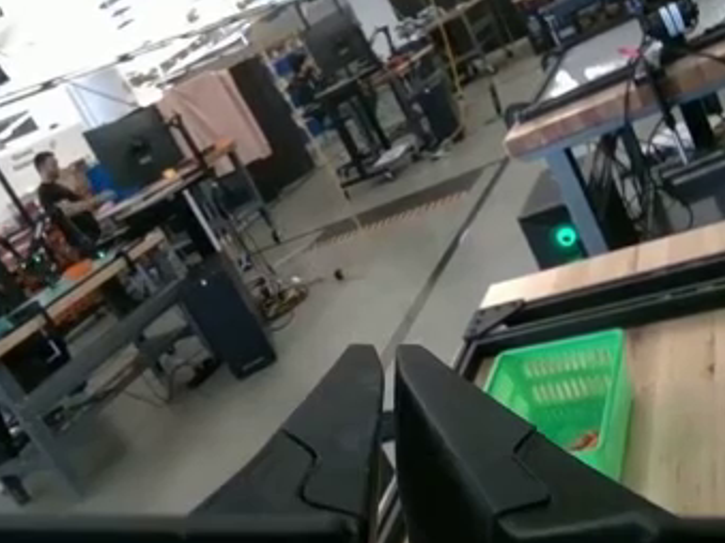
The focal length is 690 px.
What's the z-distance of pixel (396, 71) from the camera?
5.5 m

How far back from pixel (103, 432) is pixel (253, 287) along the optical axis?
0.6 m

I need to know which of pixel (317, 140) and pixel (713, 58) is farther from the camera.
pixel (317, 140)

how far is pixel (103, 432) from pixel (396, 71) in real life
3.4 m

